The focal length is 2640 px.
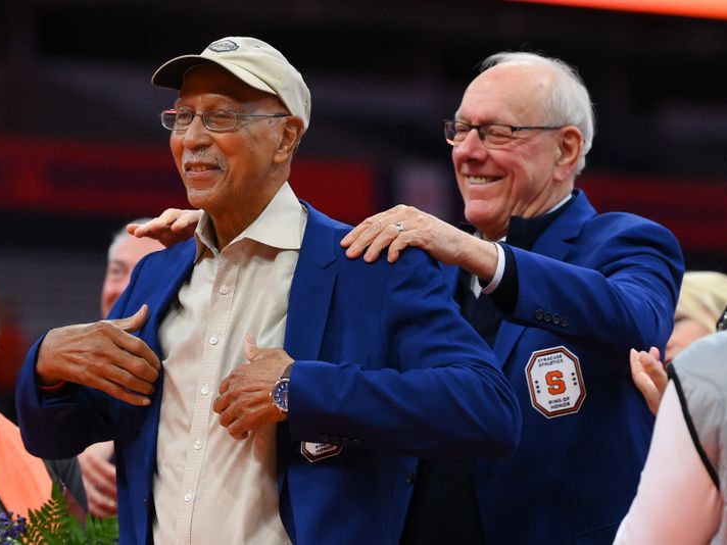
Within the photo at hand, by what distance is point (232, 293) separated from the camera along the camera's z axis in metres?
5.10

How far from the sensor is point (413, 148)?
27.0 meters

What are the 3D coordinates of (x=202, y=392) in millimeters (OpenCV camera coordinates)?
(-302, 225, 4940)

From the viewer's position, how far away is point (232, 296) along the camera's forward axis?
5.09 m

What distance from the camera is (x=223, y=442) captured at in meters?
4.85

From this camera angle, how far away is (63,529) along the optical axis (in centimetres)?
568

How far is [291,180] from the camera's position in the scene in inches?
814

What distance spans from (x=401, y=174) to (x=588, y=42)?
719 centimetres

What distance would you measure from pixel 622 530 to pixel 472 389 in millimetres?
586

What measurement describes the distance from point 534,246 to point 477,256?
97 cm

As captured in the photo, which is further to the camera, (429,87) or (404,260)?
(429,87)

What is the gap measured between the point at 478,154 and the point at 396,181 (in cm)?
1606

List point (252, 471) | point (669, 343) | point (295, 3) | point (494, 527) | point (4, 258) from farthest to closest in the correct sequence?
point (295, 3) → point (4, 258) → point (669, 343) → point (494, 527) → point (252, 471)

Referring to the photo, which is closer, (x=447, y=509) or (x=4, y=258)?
(x=447, y=509)

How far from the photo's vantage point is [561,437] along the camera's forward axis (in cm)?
576

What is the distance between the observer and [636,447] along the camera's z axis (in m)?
5.84

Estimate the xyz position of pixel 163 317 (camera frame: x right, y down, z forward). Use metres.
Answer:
(-0.40, 0.09, 5.28)

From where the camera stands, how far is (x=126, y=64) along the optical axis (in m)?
29.5

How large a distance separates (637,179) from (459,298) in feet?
57.9

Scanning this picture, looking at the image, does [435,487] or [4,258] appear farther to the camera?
[4,258]

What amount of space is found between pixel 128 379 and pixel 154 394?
14 cm

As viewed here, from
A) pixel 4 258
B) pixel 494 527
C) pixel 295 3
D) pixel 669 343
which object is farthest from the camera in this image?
pixel 295 3

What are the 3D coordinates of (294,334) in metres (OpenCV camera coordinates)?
(-0.13, 0.11, 4.87)
